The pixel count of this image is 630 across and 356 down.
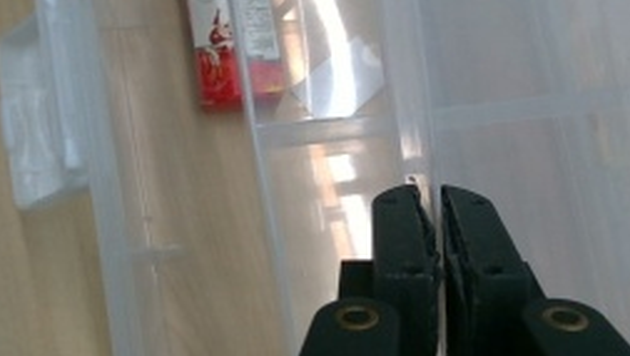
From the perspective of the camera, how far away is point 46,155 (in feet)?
0.774

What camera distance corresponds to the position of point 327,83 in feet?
0.904

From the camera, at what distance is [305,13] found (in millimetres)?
278

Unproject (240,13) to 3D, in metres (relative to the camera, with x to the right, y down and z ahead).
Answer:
(-0.035, -0.080, 0.273)

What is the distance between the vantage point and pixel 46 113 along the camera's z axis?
235mm

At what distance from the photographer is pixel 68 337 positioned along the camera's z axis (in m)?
0.261

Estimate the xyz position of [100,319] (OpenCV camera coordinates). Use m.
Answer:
(-0.099, 0.067, 0.265)

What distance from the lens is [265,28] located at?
10.79 inches

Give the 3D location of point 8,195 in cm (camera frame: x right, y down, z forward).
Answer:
(-14.0, 0.8, 26.8)

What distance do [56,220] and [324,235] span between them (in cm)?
12.6

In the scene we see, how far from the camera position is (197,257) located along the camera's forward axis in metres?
0.275

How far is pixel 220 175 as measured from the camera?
0.281 m

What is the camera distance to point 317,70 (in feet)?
0.904
